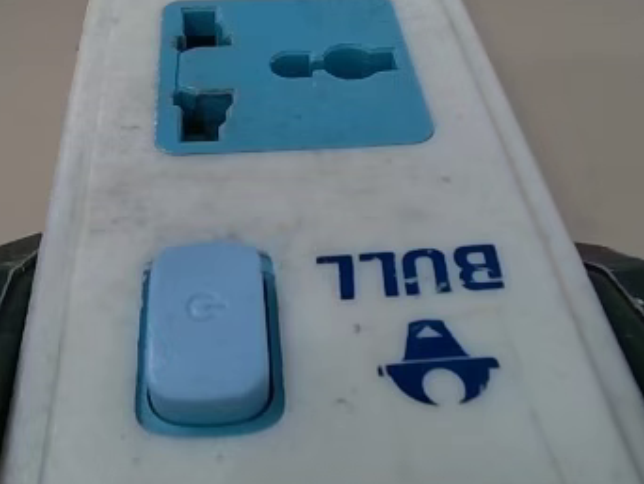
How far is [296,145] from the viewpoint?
0.083 meters

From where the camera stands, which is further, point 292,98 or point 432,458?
point 292,98

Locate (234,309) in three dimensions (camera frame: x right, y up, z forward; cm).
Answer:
(-0.8, -0.6, 6.6)

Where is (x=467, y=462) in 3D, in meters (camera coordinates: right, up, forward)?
(0.012, -0.018, 0.064)

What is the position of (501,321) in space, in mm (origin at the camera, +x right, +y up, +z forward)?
(16, -7, 70)

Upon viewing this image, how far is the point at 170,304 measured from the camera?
6.6cm

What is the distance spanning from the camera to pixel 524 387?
6.7 centimetres

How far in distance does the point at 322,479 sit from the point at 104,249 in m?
0.030

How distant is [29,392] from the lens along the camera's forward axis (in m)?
0.064

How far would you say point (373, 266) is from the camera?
0.073 metres

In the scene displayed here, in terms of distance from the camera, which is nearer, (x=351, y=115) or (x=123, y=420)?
(x=123, y=420)

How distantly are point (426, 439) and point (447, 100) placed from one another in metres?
0.042

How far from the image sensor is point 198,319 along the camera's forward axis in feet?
0.214

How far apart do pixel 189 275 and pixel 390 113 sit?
0.110ft

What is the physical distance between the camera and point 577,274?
75 millimetres

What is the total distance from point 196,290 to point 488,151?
0.037 m

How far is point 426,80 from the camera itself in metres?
0.093

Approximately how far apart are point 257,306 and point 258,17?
4.8cm

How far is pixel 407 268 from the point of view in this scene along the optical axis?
7.3 cm
